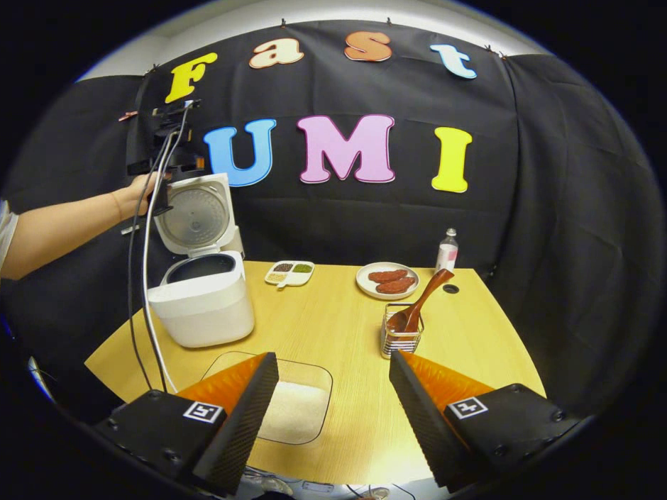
Q: Which is nearer to the camera, would you say: the point at x=199, y=256 or the point at x=275, y=287?
A: The nearer one is the point at x=199, y=256.
Q: Which has the lower depth value, the point at x=316, y=274 or the point at x=353, y=252?
A: The point at x=316, y=274 is in front.
Q: what's the real distance the point at x=316, y=274 to the point at x=254, y=164
A: 0.543 metres or so.
Q: What's the range from the camera to the point at x=254, y=164?
A: Approximately 0.802 metres.
Q: Roughly how far is the point at x=269, y=199 from the point at x=199, y=256 in the actual scene?
A: roughly 0.401 metres
Q: From the camera, how far is the point at x=492, y=138?
A: 0.662 metres from the camera.
